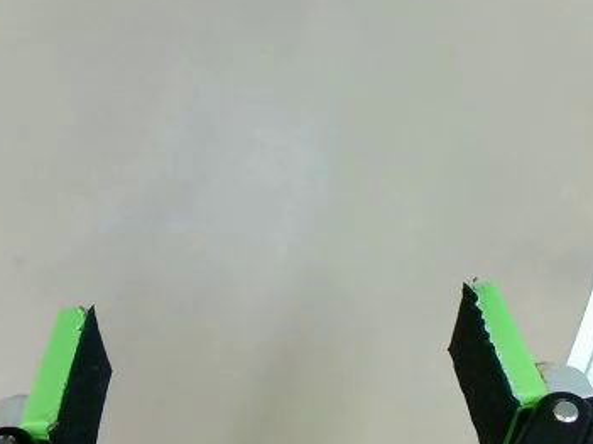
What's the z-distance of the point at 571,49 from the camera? 404mm from the camera.
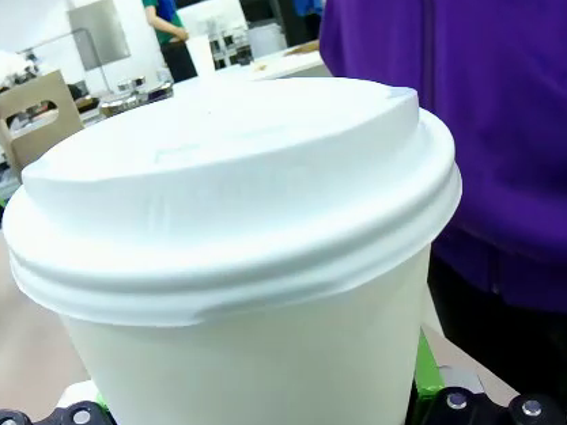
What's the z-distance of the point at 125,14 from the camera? 5688mm from the camera.
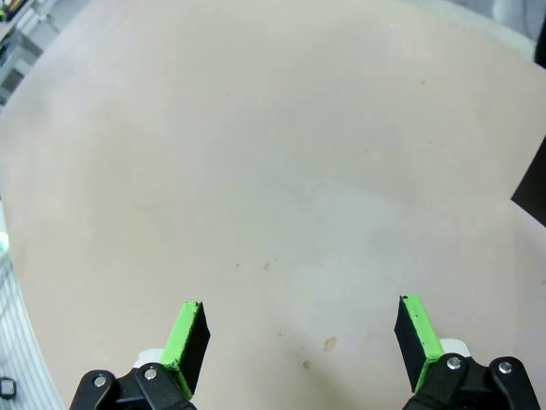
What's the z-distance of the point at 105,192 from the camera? 383mm from the camera.
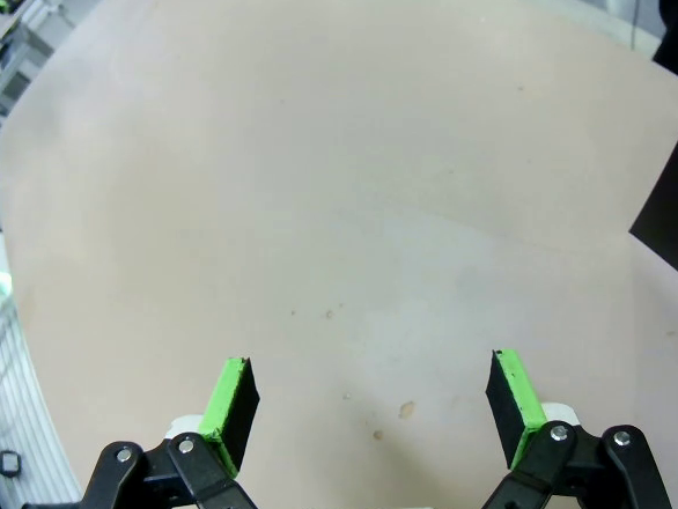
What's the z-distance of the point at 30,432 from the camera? 562mm from the camera.
